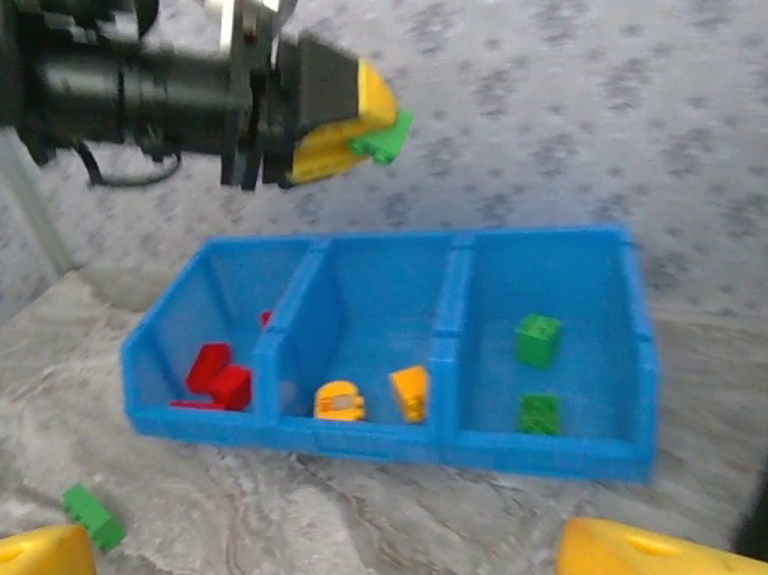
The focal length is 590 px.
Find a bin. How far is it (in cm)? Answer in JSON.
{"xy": [365, 435], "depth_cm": 49.5}
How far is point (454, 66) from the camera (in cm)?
57.4
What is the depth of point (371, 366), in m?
0.63
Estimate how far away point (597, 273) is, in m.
0.57
